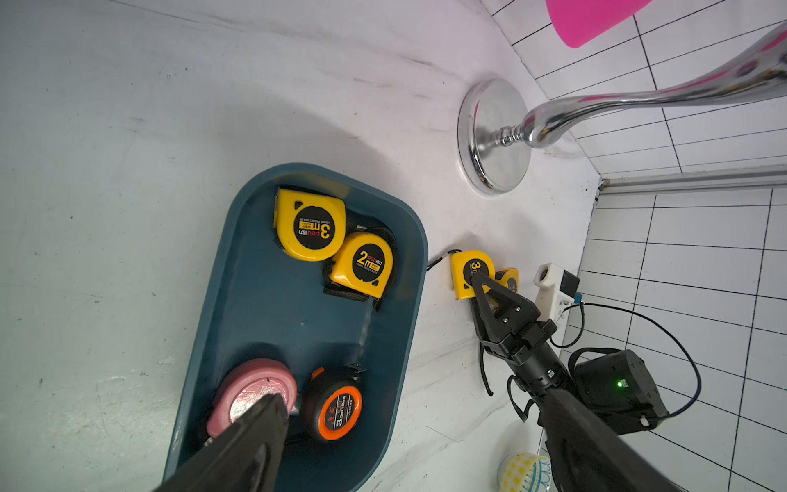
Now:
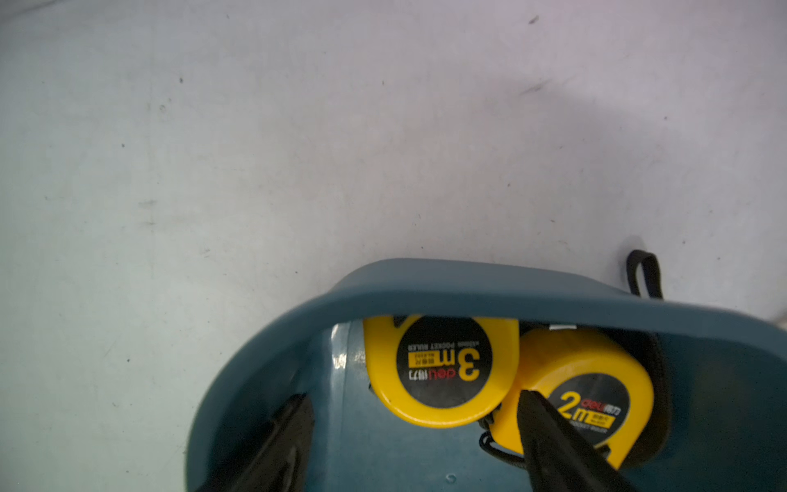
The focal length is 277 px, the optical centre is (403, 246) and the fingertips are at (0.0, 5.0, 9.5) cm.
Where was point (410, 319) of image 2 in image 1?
[302, 207]
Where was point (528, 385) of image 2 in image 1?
[348, 246]
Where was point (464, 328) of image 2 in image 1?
[325, 215]
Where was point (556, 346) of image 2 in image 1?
[358, 233]
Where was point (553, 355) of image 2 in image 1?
[357, 235]
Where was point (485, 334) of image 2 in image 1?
[333, 219]
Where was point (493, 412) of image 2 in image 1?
[332, 257]
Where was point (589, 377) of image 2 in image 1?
[371, 245]
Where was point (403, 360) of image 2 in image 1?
[297, 224]
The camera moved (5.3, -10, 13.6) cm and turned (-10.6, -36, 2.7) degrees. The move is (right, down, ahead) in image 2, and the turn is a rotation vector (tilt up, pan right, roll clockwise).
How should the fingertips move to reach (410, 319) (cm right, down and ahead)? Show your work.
Same point in image 1: (302, 207)
Lens distortion: small
Without the rotation = (302, 207) rotated by (10.6, 36, -2.7) degrees = (479, 154)
Disparity in y = 154 − 319 = -165 px
Pixels from centre = 154 − 246 = -92 px
Depth = (focal length × move down − pixels from centre × move ahead) ÷ disparity = (277 × (-10) − (-92) × 13.6) ÷ (-165) = (-2770 − (-1251.2)) ÷ (-165) = -1518.8 ÷ (-165) = 9.2 cm
Right of the camera = (x − centre x) × depth ÷ focal length = (410 − 403) × 9.2 ÷ 277 = 0.2 cm
Down from the camera = (y − centre y) × depth ÷ focal length = (319 − 246) × 9.2 ÷ 277 = 2.4 cm
From the fingertips = (right, down, depth) − fingertips = (0.2, 2.4, 9.2) − (0.0, 5.0, 9.5) = (0.2, -2.6, -0.3) cm
If I closed now, would that point be between the fingertips? no
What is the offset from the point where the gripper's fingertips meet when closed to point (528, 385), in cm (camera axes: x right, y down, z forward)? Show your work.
Same point in image 1: (348, 246)
Lens distortion: small
Without the rotation = (348, 246) rotated by (10.6, 36, -2.7) degrees = (531, 189)
Disparity in y = 189 − 385 = -196 px
Pixels from centre = 189 − 246 = -57 px
Depth = (focal length × move down − pixels from centre × move ahead) ÷ disparity = (277 × (-10) − (-57) × 13.6) ÷ (-196) = (-2770 − (-775.2)) ÷ (-196) = -1994.8 ÷ (-196) = 10.2 cm
Right of the camera ≈ 4.6 cm
Down from the camera ≈ 4.8 cm
From the fingertips = (right, down, depth) − fingertips = (4.6, 4.8, 10.2) − (0.0, 5.0, 9.5) = (4.6, -0.2, 0.7) cm
If I closed now, would that point be between the fingertips? maybe
